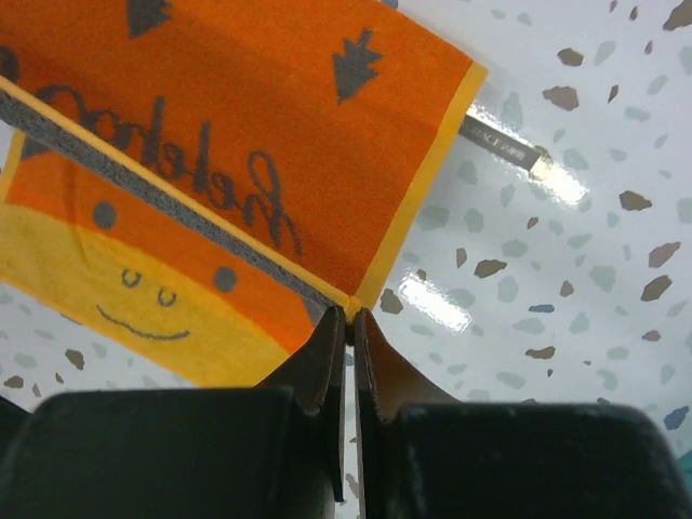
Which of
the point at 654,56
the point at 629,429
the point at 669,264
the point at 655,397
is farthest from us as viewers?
the point at 655,397

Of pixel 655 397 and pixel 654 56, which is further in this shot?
pixel 655 397

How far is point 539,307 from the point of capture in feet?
0.925

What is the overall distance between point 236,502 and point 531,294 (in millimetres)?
280

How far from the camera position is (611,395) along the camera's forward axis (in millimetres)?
297

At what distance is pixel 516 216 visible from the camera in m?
0.264

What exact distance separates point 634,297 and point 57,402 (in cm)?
31.4

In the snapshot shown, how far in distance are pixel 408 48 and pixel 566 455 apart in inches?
9.60

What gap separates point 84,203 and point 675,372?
0.421 metres

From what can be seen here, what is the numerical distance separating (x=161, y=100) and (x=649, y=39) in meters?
0.267

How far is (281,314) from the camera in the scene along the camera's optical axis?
303mm

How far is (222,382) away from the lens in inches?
12.91

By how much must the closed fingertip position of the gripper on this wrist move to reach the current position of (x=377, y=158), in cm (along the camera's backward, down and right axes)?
(-8.9, -7.8, 1.4)

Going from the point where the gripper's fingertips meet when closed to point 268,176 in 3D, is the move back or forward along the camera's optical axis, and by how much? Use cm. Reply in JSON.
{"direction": "forward", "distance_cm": 8.1}

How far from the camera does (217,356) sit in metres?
0.320

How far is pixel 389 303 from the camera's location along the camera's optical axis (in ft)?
0.963

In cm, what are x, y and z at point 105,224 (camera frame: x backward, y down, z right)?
(-29.5, -2.9, -17.4)

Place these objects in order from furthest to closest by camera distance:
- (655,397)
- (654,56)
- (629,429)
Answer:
(655,397) > (654,56) > (629,429)

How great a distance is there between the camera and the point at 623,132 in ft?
0.791

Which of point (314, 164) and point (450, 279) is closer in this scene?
point (314, 164)

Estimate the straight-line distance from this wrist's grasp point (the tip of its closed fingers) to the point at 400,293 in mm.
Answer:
144

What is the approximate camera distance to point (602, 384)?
29.5 centimetres

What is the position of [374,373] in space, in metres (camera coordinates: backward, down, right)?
(-0.087, 0.022, 0.004)

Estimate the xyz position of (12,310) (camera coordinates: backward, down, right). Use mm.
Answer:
(-333, 35, -271)

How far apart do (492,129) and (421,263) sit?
93mm

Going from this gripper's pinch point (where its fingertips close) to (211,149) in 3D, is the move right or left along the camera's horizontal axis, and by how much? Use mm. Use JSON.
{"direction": "left", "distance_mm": 77}

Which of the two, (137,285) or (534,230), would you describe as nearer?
(534,230)
